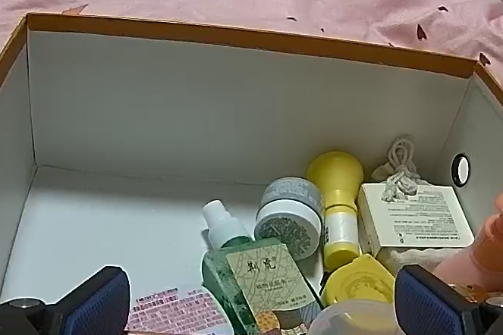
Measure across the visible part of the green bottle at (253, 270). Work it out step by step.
Real span ≈ 4.7 cm
Edges: (214, 296), (287, 249)
Span in pixels = sqrt((287 - 214)^2 + (296 - 249)^2) = 87 px
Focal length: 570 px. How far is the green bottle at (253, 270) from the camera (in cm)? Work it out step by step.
Distance = focal length * real span / span in pixels = 570 * 4.7 / 87 = 30.8 cm
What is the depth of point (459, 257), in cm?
28.8
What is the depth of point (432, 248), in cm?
32.7
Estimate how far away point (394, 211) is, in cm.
34.9
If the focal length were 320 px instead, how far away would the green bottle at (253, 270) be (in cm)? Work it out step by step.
Distance = focal length * real span / span in pixels = 320 * 4.7 / 87 = 17.3 cm
